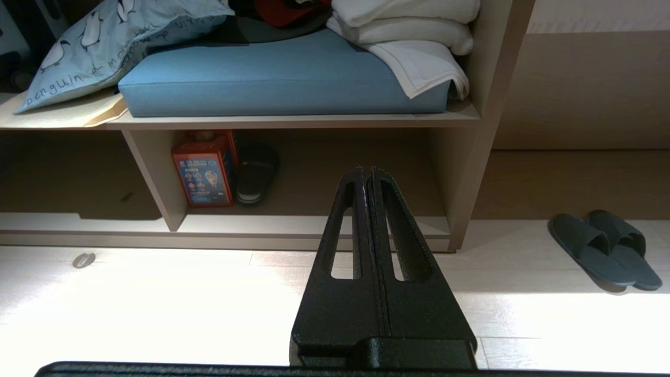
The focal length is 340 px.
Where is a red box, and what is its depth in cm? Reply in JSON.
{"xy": [203, 170], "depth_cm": 97.3}
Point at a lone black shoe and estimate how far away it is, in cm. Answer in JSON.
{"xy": [257, 176], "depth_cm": 106.5}
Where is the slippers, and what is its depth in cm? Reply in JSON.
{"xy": [602, 250], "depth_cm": 93.3}
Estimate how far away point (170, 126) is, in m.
0.762
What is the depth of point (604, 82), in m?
1.142
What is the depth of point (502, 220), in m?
1.060
